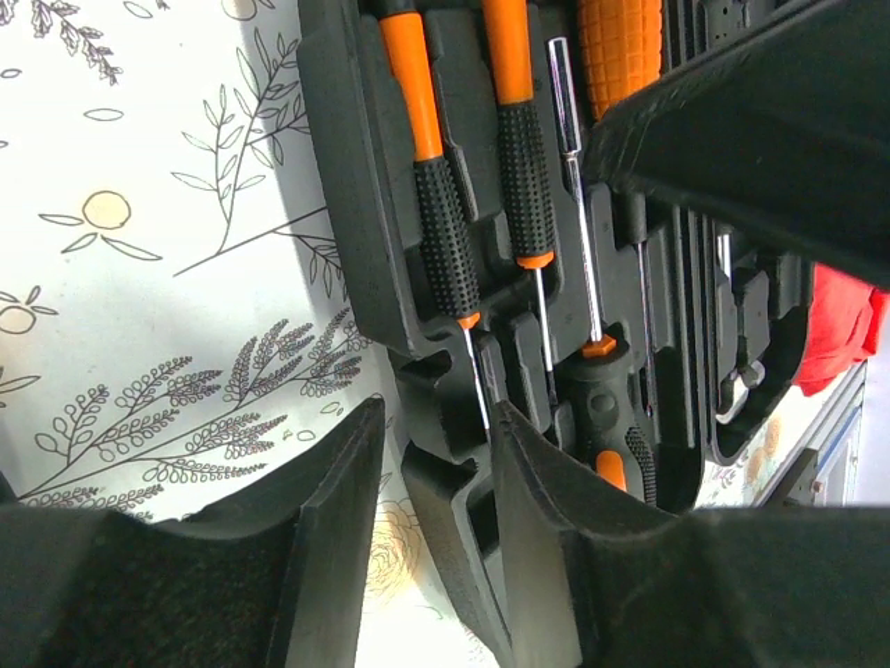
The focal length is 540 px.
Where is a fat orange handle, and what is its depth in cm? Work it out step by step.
Location: (619, 28)
Edge pixels: (583, 59), (659, 59)
Size in the image = 659 − 583 = 76 px
Actual size ≈ 2.5 cm
Depth = focal length × actual size / size in the image = 540 × 2.5 / 76 = 17.8 cm
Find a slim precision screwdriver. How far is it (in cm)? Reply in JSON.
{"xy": [447, 253], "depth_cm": 14.0}
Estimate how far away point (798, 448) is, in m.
0.492
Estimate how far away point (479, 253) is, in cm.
16.3
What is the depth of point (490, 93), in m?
0.143
